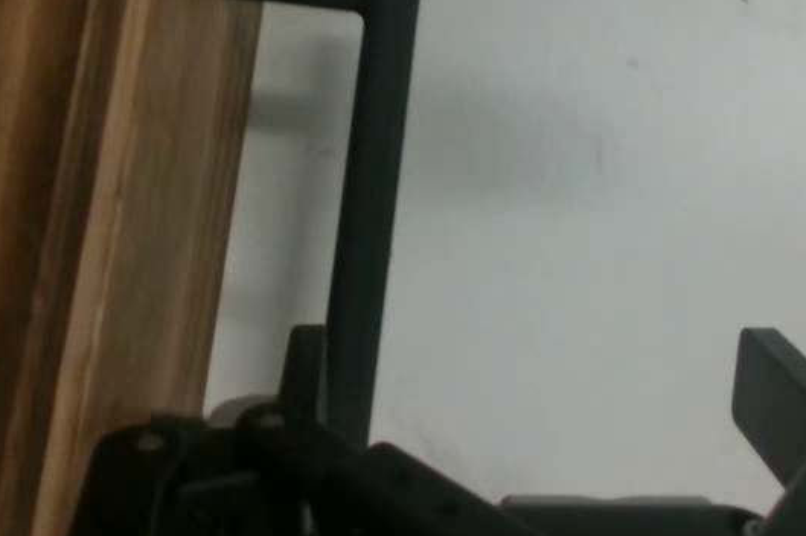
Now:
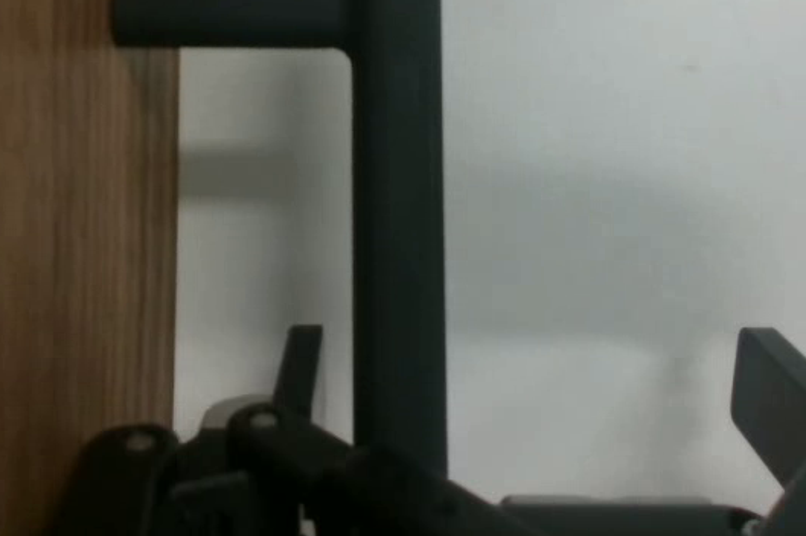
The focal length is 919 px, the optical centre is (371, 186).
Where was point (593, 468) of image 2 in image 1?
hidden
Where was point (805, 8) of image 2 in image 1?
out of view
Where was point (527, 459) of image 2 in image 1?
hidden
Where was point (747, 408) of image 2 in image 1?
on the gripper
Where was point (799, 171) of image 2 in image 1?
out of view
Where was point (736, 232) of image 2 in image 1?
out of view
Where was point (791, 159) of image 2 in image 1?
out of view
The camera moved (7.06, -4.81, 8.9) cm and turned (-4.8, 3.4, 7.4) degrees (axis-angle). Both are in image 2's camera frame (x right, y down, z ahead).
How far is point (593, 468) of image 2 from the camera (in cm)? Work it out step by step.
In image 1: hidden, so can't triangulate
Estimated depth: about 22.2 cm
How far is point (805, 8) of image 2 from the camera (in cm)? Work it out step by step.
In image 1: out of view, so can't triangulate
Estimated depth: about 22.6 cm
